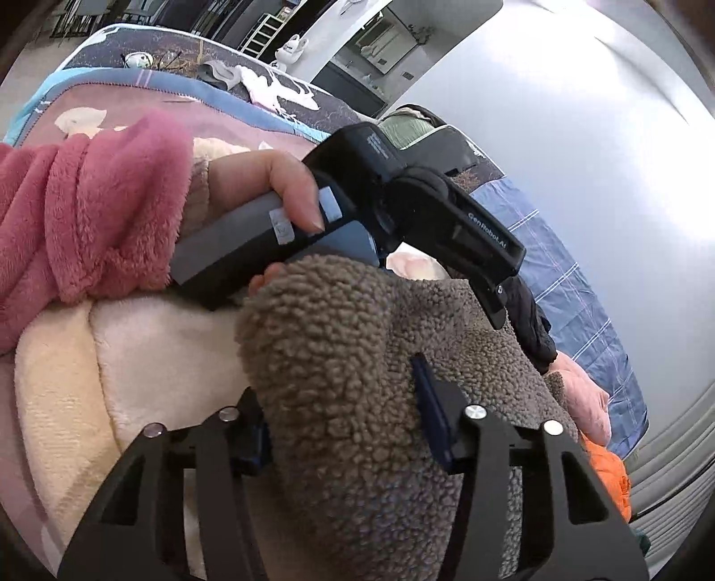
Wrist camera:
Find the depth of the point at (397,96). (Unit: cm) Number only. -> 278.3
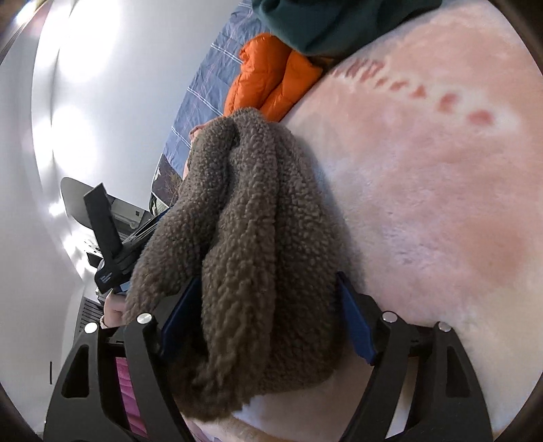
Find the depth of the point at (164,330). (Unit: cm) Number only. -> 6.4
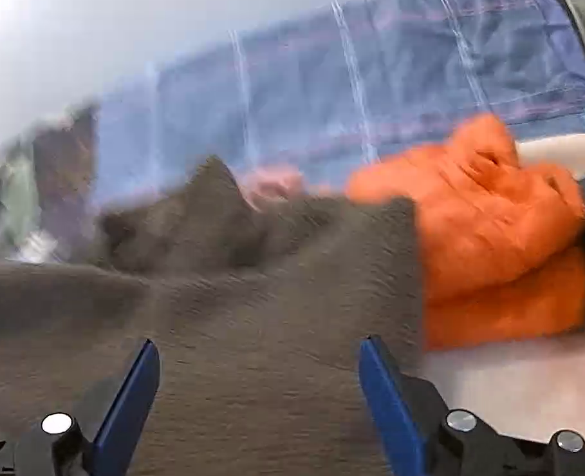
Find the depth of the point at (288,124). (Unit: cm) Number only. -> 102.1
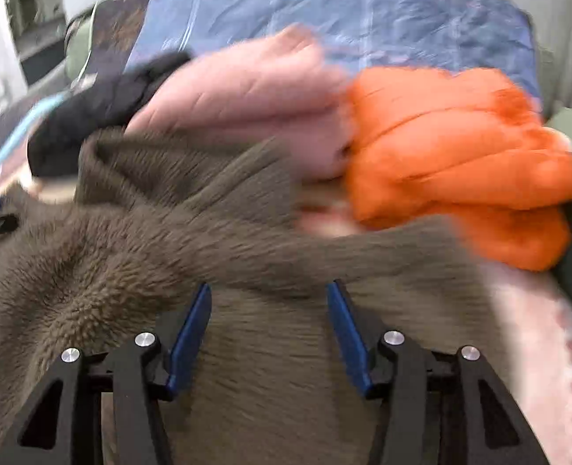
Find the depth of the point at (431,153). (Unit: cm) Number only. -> 16.8
